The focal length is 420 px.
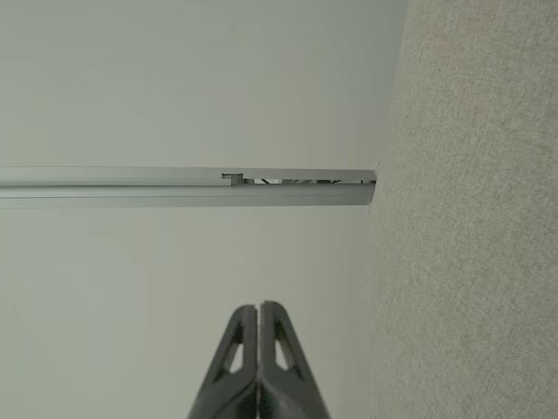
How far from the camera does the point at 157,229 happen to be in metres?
0.65

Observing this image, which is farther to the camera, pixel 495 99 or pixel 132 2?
pixel 132 2

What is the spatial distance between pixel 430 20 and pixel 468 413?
243 millimetres

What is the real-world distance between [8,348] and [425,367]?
73.3cm

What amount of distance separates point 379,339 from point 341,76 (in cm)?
40.6

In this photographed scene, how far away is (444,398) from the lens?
0.22 metres

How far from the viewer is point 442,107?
0.27 metres

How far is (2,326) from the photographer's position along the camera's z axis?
0.67 m

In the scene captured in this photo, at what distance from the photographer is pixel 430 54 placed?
293 millimetres

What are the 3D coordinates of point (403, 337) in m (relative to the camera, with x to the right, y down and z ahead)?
(0.085, 0.087, 0.282)

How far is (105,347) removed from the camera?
2.293 ft

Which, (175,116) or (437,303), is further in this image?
(175,116)

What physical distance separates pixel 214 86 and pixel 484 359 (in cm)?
48.7

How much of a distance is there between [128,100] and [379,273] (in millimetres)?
418

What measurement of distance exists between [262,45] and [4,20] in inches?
12.73

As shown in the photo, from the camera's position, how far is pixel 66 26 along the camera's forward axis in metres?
0.55

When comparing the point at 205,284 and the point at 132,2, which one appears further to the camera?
the point at 205,284

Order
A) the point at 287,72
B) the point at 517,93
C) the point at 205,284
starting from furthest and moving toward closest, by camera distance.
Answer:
the point at 205,284 > the point at 287,72 > the point at 517,93

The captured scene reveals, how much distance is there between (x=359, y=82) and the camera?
62.4 centimetres

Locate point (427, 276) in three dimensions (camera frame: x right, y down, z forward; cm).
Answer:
(9.0, 4.1, 25.9)

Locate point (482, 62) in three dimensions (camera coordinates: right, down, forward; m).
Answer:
(0.101, -0.072, 0.228)

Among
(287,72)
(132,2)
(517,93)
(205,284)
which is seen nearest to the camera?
(517,93)

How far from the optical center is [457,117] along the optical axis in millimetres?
247
